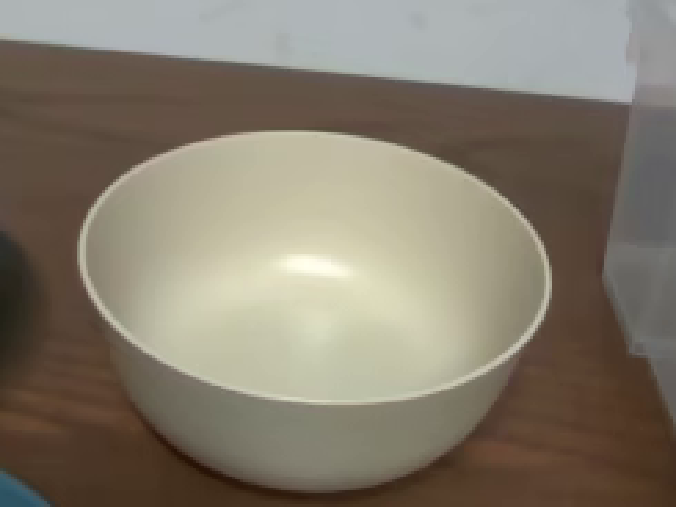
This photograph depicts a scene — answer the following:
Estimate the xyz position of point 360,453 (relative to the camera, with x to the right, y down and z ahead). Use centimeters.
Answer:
(0.7, 6.1, 27.7)

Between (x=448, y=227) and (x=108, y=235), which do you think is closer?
(x=108, y=235)

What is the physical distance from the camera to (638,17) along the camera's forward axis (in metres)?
0.363

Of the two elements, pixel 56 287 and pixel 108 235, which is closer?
pixel 108 235

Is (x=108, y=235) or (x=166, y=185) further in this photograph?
(x=166, y=185)

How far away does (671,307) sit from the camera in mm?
343

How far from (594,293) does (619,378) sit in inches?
2.36

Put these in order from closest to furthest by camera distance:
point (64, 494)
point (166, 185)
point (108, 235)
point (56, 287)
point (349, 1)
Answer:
1. point (64, 494)
2. point (108, 235)
3. point (166, 185)
4. point (56, 287)
5. point (349, 1)

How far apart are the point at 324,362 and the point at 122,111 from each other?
25.0 cm

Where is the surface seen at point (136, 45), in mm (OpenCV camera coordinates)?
(-139, -144, 615)

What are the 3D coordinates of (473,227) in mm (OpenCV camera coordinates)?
(54, -11, 362)

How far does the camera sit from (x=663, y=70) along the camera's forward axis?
1.085 ft

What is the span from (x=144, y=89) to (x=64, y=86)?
5.0cm

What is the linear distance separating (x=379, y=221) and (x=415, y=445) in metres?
0.131

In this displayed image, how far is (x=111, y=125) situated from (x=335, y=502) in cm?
30.1

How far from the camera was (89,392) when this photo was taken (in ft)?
1.122

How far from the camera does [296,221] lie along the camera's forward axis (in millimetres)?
397

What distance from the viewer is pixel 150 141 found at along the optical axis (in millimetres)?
514

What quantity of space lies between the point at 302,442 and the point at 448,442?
5.5 centimetres

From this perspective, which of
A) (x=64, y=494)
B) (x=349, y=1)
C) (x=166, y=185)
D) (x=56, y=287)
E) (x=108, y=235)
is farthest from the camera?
(x=349, y=1)

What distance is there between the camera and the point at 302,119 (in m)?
0.550

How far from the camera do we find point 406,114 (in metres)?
0.570

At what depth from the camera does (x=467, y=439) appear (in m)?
0.338
